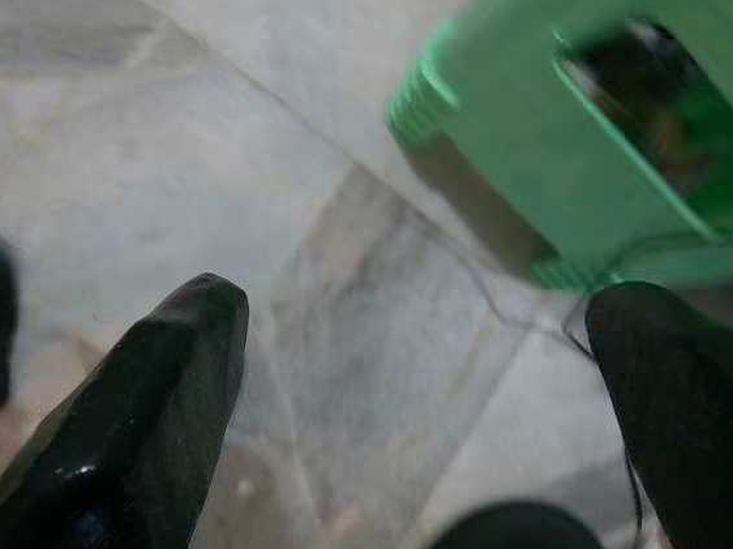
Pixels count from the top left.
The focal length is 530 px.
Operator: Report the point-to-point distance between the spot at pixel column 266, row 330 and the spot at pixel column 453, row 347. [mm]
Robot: 240 mm
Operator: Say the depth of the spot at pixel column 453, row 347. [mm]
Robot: 688 mm
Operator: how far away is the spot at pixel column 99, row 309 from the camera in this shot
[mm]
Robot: 618 mm
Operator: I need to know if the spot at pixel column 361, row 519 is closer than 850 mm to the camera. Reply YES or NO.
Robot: YES
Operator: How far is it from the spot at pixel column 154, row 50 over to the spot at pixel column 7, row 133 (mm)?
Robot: 192 mm
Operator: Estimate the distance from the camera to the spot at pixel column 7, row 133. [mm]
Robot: 603 mm
